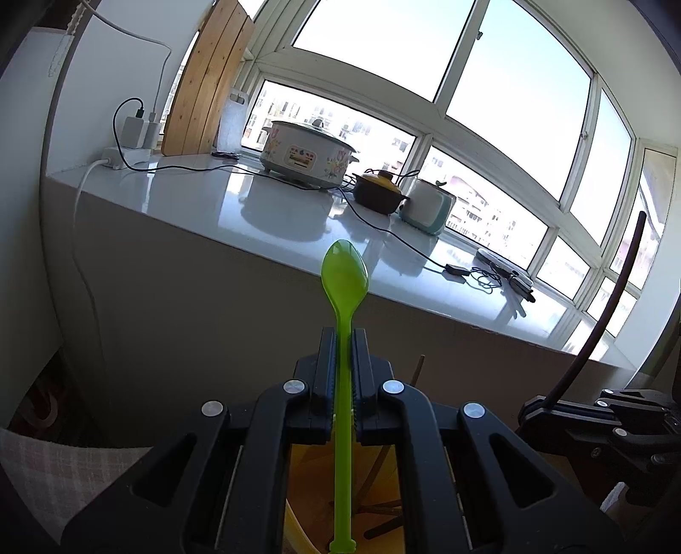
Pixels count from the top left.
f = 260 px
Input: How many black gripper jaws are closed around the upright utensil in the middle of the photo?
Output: There are two black gripper jaws.
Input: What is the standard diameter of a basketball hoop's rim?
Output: 18 inches (about 46 cm)
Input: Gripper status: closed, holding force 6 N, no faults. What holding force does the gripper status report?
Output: 6 N
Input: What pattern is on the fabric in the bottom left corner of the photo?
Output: A checked pattern
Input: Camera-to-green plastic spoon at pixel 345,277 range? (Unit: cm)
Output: 12.7 cm
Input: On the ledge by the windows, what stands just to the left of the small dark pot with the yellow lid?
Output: A larger white cooking pot stands just to its left.
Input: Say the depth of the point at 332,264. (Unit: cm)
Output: 12.9 cm
